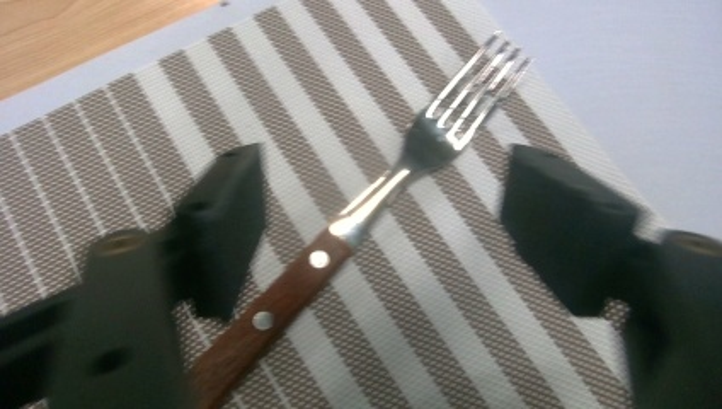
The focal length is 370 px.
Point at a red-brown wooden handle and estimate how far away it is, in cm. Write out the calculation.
Pixel: (223, 363)
Opposite edges: (249, 305), (281, 333)
Size in pixels = √((281 - 249)² + (333 - 305)²) = 43 px
Actual size ≈ 1.4 cm
Depth = focal length × actual size / size in pixels = 370 × 1.4 / 43 = 12.0 cm
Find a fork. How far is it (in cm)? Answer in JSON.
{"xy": [445, 126], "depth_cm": 15.1}
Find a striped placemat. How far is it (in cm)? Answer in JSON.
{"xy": [436, 328], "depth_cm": 13.2}
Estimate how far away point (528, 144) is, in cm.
15.6
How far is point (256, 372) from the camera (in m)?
0.124
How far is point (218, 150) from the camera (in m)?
0.143
